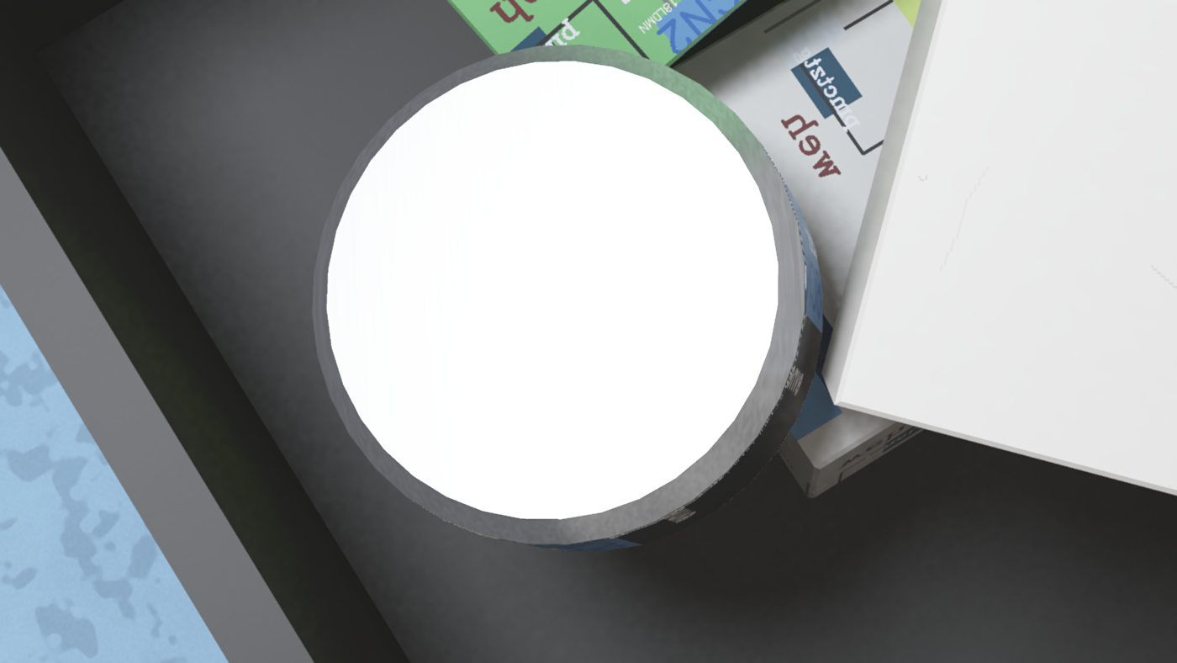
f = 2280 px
Which one is deeper in the image, pixel (x=687, y=533) or pixel (x=934, y=201)?
(1) pixel (x=687, y=533) (2) pixel (x=934, y=201)
Answer:
1
Let me check the distance from pixel (x=687, y=533) to the can seen at (x=567, y=300).
(1) 15.9 cm (2) 24.9 cm
Answer:
1
camera to the can seen at (x=567, y=300) distance pls
(1) 63.4 cm (2) 37.8 cm
Answer:
2
In this image, which is closer: pixel (x=358, y=516) or pixel (x=727, y=416)?
(1) pixel (x=727, y=416) (2) pixel (x=358, y=516)
Answer:
1
How far from the camera would you say pixel (x=149, y=444) is?
(1) 52.0 cm (2) 36.1 cm
Answer:
2
Say the depth of pixel (x=216, y=127).
(1) 53.8 cm (2) 27.6 cm
Answer:
1
distance from pixel (x=358, y=516) to pixel (x=149, y=444)?
(1) 8.2 cm (2) 16.8 cm
Answer:
2
